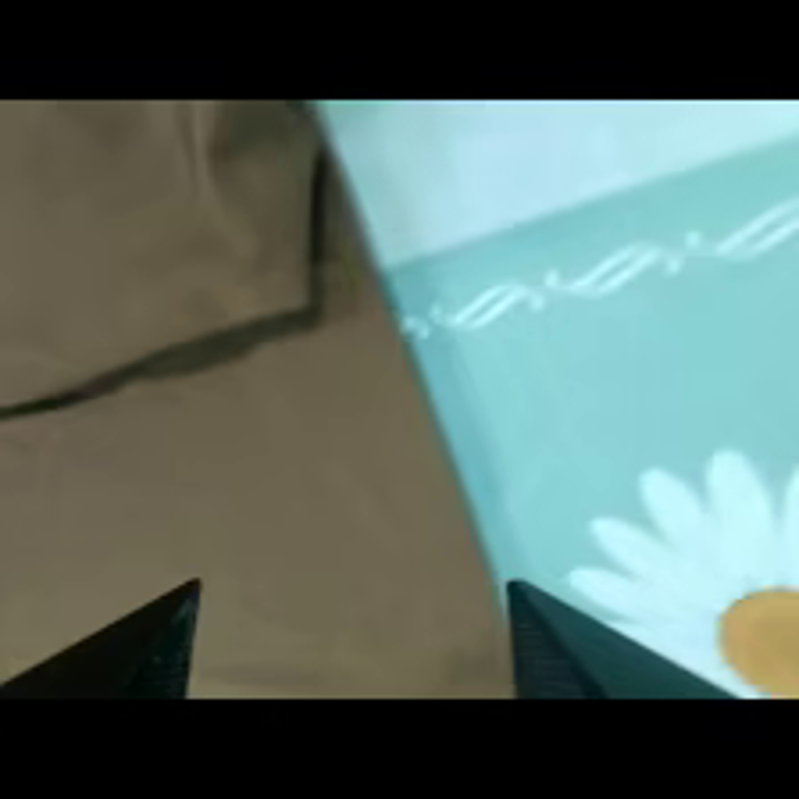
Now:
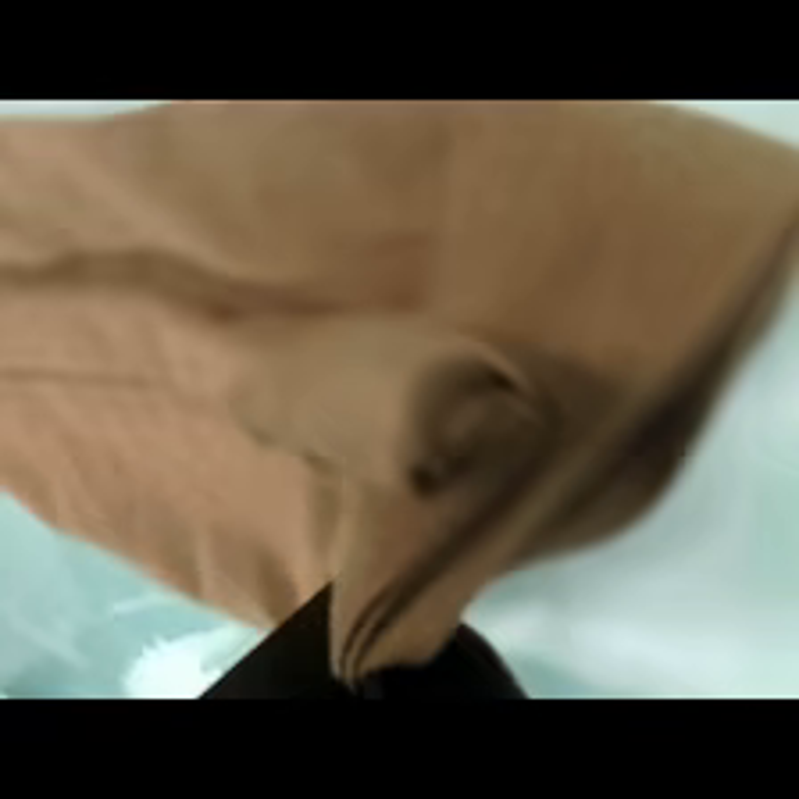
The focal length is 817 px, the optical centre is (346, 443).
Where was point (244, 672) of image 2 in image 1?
on the gripper
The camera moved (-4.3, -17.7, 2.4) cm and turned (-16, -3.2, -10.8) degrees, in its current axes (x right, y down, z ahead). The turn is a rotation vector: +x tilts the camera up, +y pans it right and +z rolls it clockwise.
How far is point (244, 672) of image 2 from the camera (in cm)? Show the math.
Match in image 1: it moves with the camera, so can't triangulate
Estimated depth ≈ 14.1 cm
